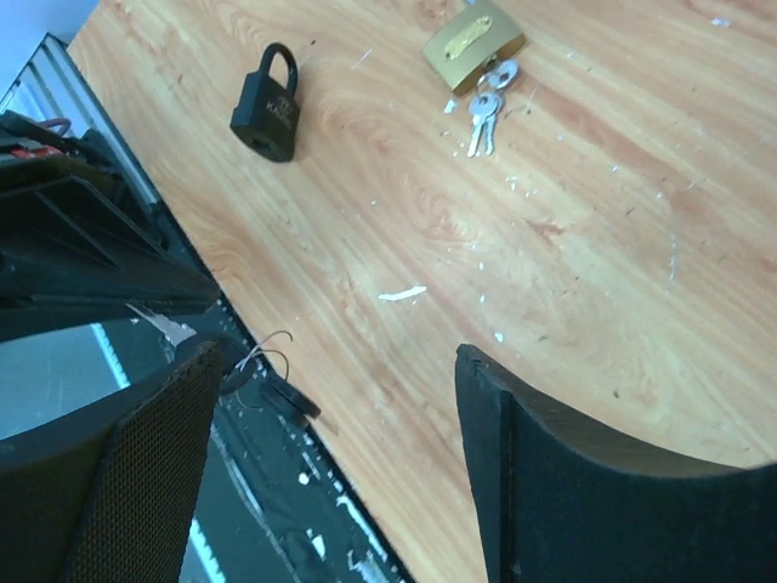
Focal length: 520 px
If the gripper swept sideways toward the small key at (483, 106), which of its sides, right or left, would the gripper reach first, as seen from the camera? Left.
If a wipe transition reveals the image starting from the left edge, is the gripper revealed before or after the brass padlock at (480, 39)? Before.
